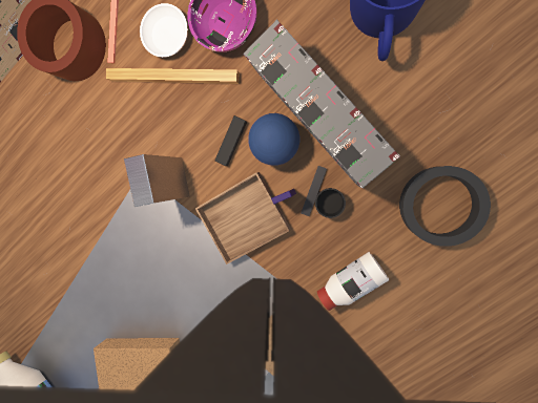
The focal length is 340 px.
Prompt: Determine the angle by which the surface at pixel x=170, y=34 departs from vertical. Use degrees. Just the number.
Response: 90

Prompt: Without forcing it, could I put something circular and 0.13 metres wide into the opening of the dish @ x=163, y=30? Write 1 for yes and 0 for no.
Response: 0

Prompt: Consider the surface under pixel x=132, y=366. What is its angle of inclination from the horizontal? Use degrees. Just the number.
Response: 0

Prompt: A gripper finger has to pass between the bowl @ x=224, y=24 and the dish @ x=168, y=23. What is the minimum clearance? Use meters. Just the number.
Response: 0.01

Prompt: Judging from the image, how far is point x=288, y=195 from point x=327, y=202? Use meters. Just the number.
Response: 0.07

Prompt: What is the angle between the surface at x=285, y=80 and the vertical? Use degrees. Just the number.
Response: 90

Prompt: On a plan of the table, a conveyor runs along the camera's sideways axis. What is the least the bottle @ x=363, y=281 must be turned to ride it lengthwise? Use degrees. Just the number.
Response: 37

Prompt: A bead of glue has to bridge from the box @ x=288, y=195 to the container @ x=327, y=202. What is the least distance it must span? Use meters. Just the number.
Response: 0.03

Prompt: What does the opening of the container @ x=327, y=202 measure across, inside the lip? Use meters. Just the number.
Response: 0.04

